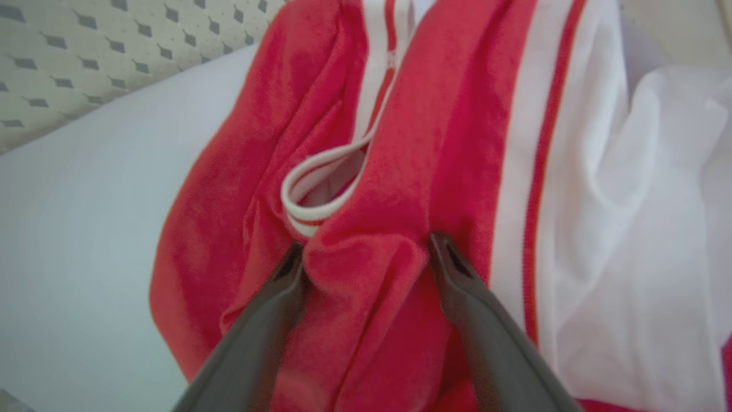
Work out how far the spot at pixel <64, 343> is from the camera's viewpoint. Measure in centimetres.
12.5 centimetres.
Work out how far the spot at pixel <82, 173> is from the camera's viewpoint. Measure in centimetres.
12.7 centimetres.
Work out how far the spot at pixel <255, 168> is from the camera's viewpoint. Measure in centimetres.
11.4 centimetres.
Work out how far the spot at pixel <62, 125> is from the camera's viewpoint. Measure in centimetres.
11.4 centimetres.
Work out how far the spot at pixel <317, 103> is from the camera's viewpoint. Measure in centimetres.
11.4 centimetres.
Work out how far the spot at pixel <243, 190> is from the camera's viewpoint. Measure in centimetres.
11.5 centimetres.
